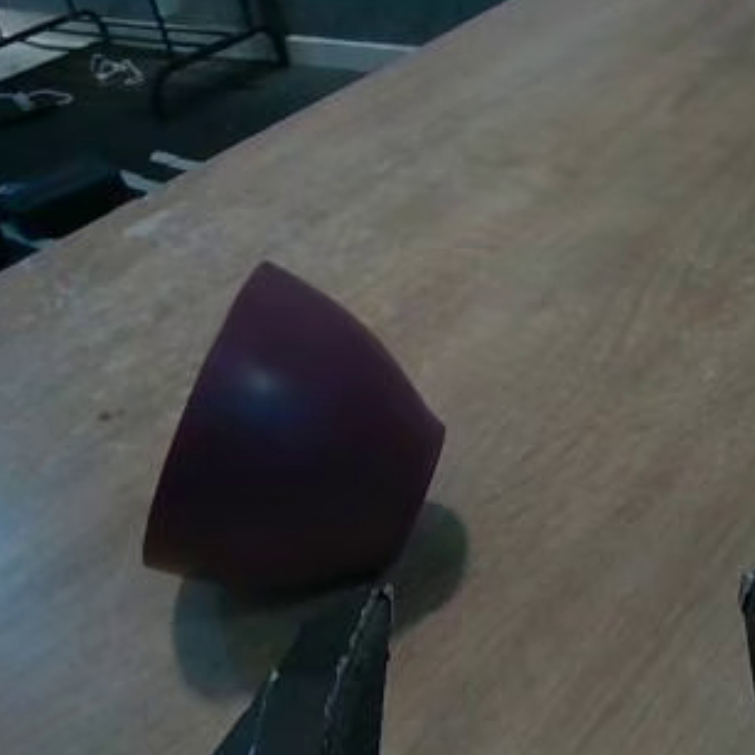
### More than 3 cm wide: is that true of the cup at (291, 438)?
Yes.

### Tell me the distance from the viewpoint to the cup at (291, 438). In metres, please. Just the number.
0.228

